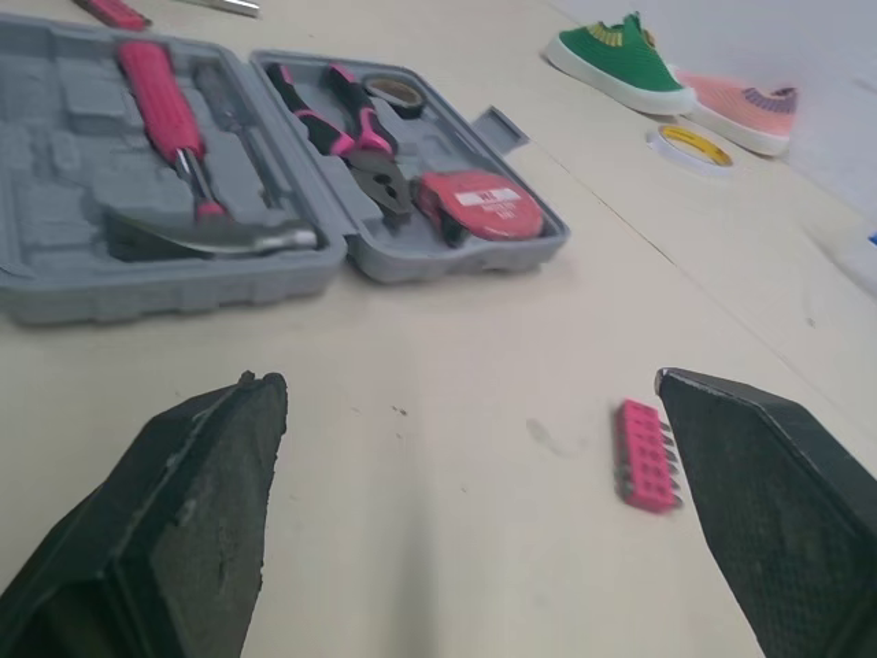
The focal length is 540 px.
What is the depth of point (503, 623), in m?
0.15
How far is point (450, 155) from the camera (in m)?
0.32
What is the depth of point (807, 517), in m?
0.06
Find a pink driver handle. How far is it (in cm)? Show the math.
Pixel: (171, 126)
Edges: (141, 109), (182, 93)
Size in pixels = sqrt((182 - 141)**2 + (109 - 93)**2) = 44 px
Physical size ~ 2.1 cm
Distance from the camera = focal length * physical size / size in pixels = 540 * 2.1 / 44 = 25.8 cm
